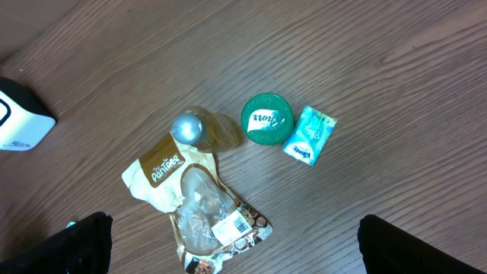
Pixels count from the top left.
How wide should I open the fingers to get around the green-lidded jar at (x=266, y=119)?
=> That'd be about 2.6 in.
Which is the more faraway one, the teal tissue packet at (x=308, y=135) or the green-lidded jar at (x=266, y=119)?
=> It's the teal tissue packet.
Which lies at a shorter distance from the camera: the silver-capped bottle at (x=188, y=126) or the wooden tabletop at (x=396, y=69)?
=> The silver-capped bottle, by the look of it.
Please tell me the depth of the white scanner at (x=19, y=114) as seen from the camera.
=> Somewhere near 15.8 in.
